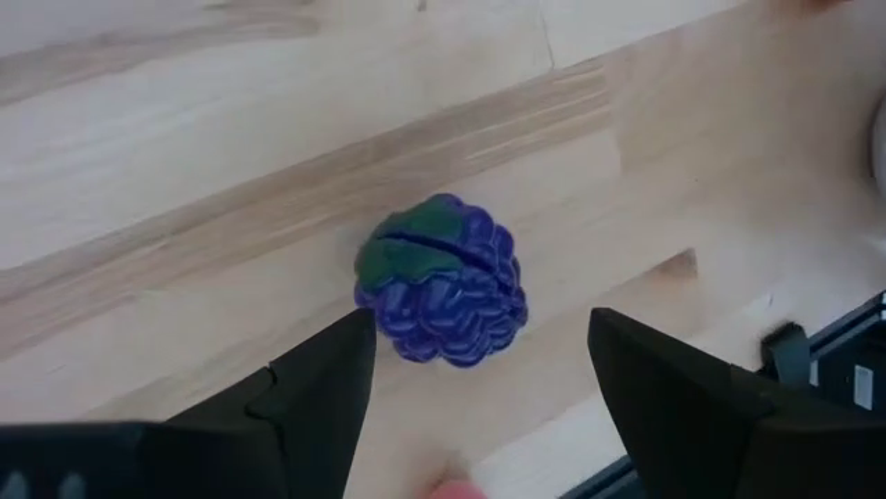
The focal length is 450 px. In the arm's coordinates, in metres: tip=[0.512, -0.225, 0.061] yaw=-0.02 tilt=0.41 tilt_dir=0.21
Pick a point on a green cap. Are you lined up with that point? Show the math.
Green cap: at (403, 259)
Where the gripper would land: (464, 312)
Error right in the image ≈ -0.013 m
Error up in the image ≈ 0.014 m
Image right, in the arm's axes = (cos(yaw), sin(yaw)) = (cos(-0.02), sin(-0.02)) = (1.000, -0.020)
Image up, in the arm's axes = (-sin(yaw), cos(yaw)) = (0.020, 1.000)
Move = error right × image right + error up × image up = -0.013 × (1.000, -0.020) + 0.014 × (0.020, 1.000) = (-0.013, 0.014) m
Goal = tip + move = (0.512, -0.225) + (-0.013, 0.014) = (0.499, -0.211) m
Length of the move = √((-0.013)² + 0.014²) = 0.019 m
Lined up (within 0.02 m)? 0.019 < 0.02, so yes
